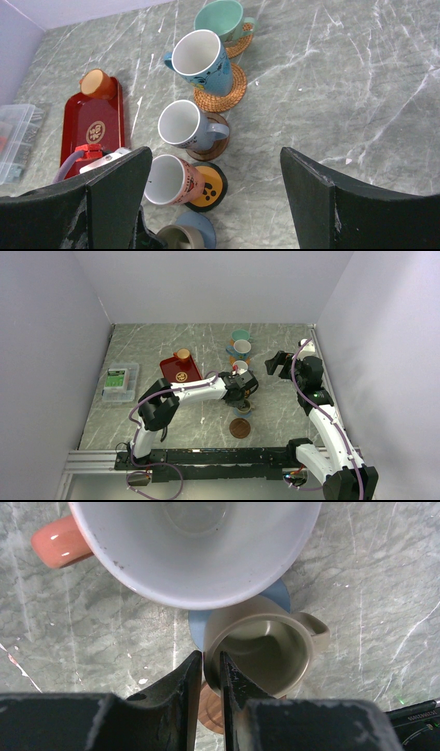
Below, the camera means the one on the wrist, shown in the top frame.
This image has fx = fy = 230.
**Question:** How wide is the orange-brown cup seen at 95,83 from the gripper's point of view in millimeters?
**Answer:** 76 millimetres

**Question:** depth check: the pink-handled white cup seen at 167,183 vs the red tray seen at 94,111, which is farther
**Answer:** the red tray

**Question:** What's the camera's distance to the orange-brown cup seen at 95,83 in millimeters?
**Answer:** 481 millimetres

